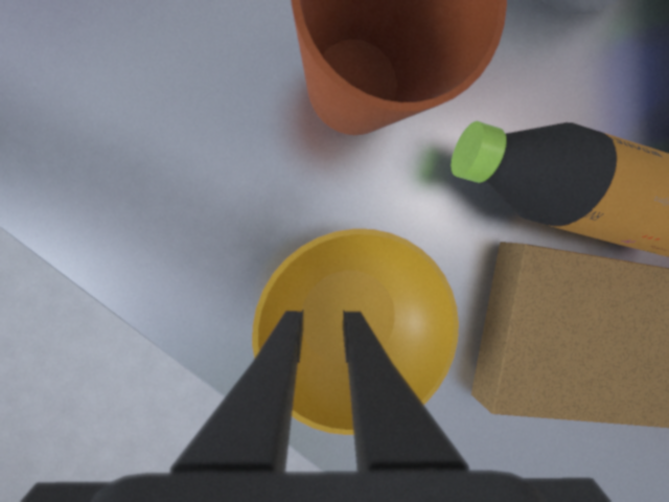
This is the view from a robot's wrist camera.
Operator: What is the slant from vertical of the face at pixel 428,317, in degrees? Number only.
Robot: 36
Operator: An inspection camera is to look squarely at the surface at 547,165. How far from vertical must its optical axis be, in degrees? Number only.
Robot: 26
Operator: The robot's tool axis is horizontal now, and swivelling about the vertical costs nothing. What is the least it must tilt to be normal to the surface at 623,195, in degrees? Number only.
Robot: 72
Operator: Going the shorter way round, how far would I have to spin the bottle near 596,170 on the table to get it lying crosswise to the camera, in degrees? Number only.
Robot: 13
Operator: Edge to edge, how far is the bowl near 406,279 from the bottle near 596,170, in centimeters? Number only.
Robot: 5
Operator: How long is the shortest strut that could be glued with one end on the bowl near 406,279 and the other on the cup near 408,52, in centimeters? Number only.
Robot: 5
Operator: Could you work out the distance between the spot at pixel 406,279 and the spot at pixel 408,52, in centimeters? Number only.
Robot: 13
